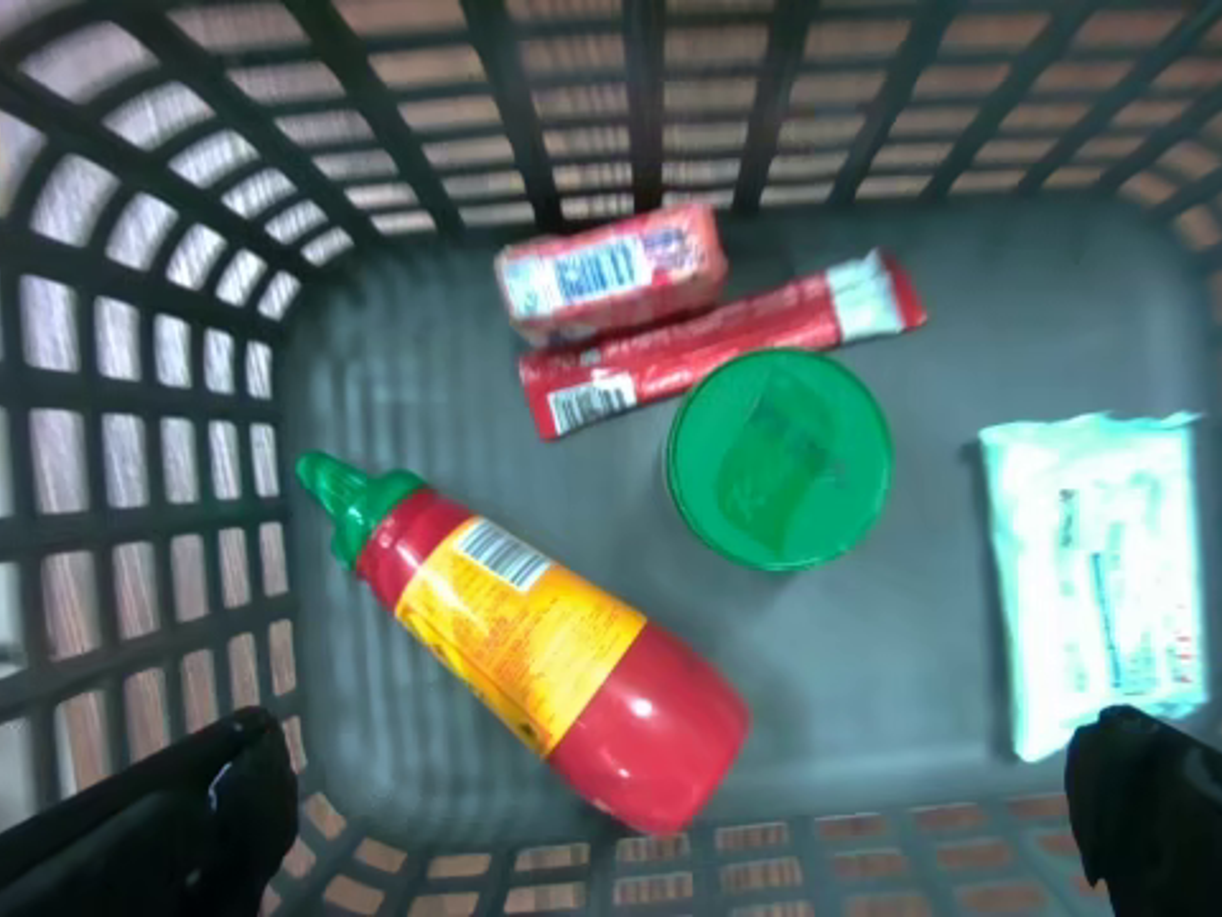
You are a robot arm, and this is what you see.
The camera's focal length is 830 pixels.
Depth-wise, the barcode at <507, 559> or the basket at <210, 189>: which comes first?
The basket.
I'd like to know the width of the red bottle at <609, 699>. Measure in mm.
46 mm.
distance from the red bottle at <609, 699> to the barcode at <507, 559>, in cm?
5.7 cm.
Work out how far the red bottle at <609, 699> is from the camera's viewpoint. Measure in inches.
10.1 in.
